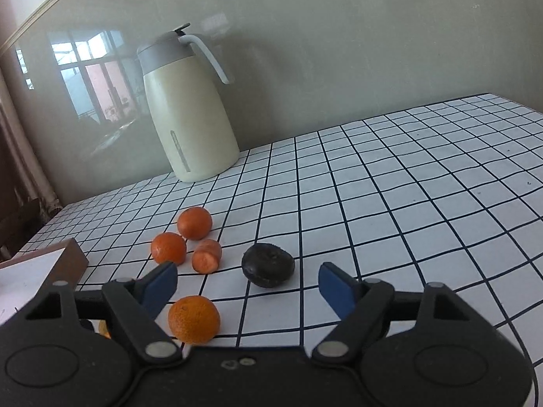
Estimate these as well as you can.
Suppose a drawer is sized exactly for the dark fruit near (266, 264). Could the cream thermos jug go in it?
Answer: no
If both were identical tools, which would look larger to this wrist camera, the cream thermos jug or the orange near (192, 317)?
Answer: the orange
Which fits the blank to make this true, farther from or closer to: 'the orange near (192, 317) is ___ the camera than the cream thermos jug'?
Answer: closer to
